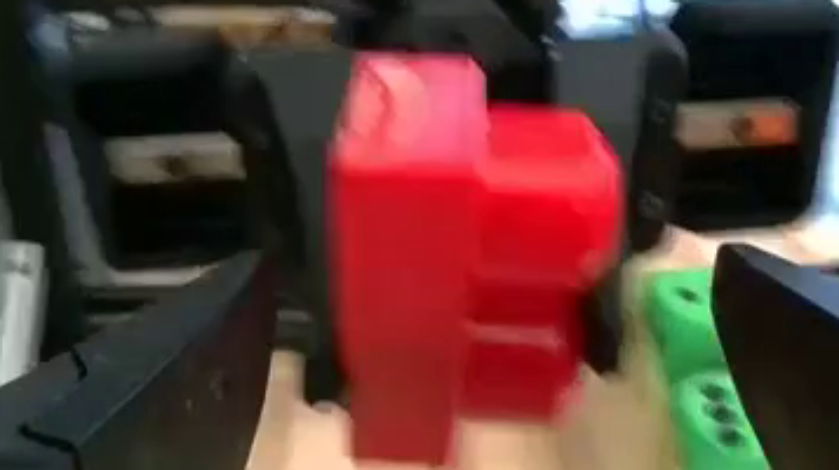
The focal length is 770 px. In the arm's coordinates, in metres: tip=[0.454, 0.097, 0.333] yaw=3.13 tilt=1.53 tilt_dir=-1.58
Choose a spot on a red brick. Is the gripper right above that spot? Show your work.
Red brick: at (468, 259)
Where the gripper would land: (515, 292)
Gap right in the image ~ -0.007 m
Gap up in the image ~ -0.003 m
Image right, in the arm's axes = (cos(yaw), sin(yaw)) = (cos(3.13), sin(3.13)) = (-1.000, 0.012)
Image up, in the arm's axes = (-sin(yaw), cos(yaw)) = (-0.012, -1.000)
Move = gap right * image right + gap up * image up = -0.007 * (-1.000, 0.012) + (-0.003) * (-0.012, -1.000) = (0.007, 0.003) m
New position = tip + move = (0.454, 0.097) + (0.007, 0.003) = (0.461, 0.100) m
Length of the move = sqrt(0.007**2 + 0.003**2) = 0.008 m
Lined up (within 0.02 m)? 0.008 < 0.02, so yes
